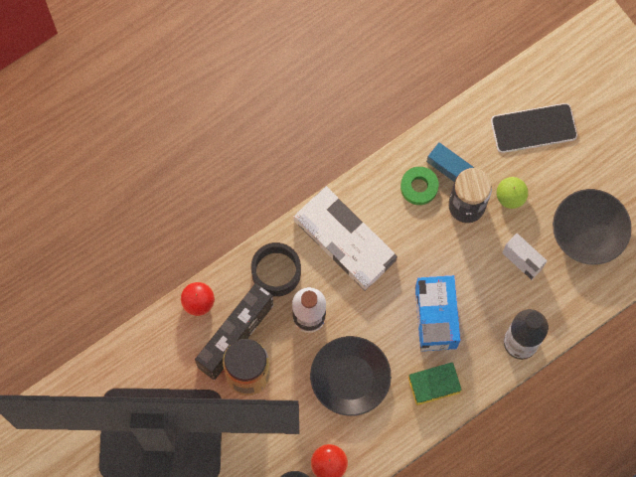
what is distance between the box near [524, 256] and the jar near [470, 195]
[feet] 0.5 feet
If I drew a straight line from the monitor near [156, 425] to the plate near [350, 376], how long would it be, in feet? 1.5 feet
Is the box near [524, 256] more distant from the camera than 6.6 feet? yes
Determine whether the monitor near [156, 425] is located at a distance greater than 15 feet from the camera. no
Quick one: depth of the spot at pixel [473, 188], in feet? 10.1 feet
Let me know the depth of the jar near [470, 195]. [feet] 10.1 feet
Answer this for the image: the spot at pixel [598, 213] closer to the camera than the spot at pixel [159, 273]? yes
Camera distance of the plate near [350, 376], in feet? 10.3 feet
